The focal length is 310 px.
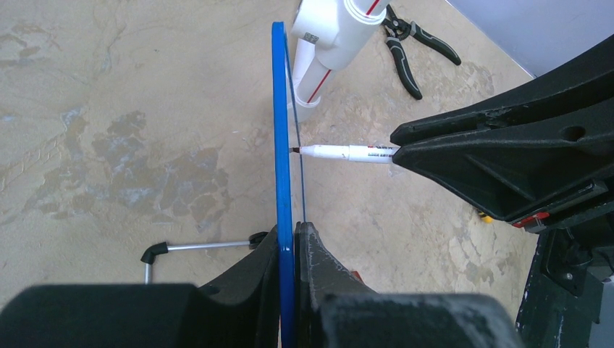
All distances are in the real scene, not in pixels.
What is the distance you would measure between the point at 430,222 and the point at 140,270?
33.6cm

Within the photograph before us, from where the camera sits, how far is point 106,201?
0.292 metres

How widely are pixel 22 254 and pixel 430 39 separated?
0.567 meters

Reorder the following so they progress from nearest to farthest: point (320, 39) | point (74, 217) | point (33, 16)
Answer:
point (320, 39) → point (74, 217) → point (33, 16)

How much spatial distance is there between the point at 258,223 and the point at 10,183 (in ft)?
0.729

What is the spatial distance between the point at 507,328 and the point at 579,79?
0.176 meters

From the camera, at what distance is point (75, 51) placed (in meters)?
0.322

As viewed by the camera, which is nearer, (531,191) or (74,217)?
(531,191)

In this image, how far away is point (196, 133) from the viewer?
0.339 m

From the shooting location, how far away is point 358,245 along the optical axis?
1.189ft

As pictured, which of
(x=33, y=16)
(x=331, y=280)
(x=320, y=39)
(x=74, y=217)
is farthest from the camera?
(x=33, y=16)

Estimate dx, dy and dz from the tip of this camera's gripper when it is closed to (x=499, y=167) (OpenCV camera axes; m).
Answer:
(0.109, -0.029, 0.017)

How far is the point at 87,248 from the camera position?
0.277 meters

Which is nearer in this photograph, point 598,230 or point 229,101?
point 229,101

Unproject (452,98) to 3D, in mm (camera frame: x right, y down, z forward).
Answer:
(220, -123, 484)

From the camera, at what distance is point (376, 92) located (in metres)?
0.437

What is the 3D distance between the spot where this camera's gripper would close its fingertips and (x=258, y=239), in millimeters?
187

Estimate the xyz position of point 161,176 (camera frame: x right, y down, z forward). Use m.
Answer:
(-0.152, 0.000, 0.315)

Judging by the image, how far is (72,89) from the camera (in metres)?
0.310

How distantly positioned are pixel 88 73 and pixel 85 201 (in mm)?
136

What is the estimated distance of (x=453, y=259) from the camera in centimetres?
39.9

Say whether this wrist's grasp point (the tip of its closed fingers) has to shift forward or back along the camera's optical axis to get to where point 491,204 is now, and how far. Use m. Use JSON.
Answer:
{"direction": "forward", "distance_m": 0.033}

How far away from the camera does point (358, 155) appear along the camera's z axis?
0.179 m

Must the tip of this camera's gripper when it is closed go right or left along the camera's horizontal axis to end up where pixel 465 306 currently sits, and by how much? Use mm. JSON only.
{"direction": "right", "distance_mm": 24}

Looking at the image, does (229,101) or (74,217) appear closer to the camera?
(74,217)

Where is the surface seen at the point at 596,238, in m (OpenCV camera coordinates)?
(0.409, 0.089, 0.442)

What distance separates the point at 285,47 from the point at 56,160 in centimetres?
27.1
